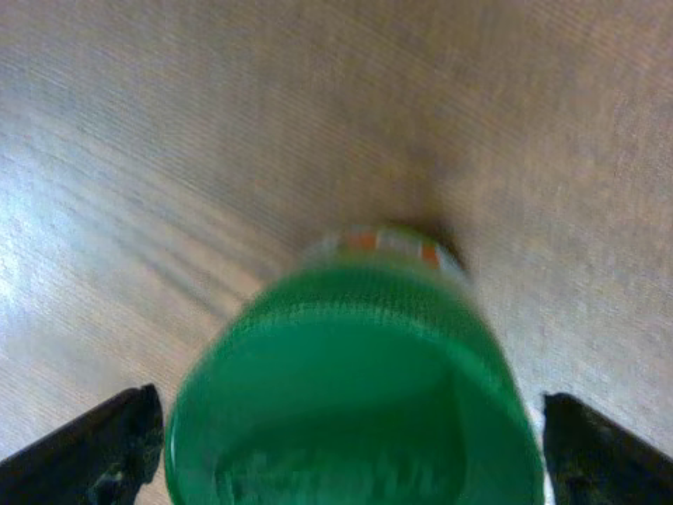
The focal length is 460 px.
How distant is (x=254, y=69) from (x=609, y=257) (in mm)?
129

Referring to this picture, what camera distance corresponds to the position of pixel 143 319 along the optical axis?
172 millimetres

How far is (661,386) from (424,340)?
126 mm

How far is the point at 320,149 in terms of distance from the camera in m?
0.149

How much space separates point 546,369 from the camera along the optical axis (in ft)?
0.504

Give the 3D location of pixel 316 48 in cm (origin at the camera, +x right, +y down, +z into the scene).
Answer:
(-0.6, -6.4, 14.3)

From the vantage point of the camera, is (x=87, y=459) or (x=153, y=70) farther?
(x=153, y=70)

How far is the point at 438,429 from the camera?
0.242ft

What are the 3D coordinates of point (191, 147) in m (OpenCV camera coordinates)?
(-0.050, -0.036, 0.156)

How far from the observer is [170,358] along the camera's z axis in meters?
0.174

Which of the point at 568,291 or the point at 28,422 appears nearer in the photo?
the point at 568,291

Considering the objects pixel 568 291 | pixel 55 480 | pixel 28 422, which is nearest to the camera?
pixel 55 480

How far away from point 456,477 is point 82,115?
0.162 metres

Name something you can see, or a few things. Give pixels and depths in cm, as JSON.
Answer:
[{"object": "green-capped bottle", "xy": [359, 349], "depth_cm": 7.3}]

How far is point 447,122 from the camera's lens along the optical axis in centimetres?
14.2

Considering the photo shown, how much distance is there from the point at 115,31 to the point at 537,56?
0.446ft

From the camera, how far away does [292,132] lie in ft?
0.491

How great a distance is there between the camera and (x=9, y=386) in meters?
0.188
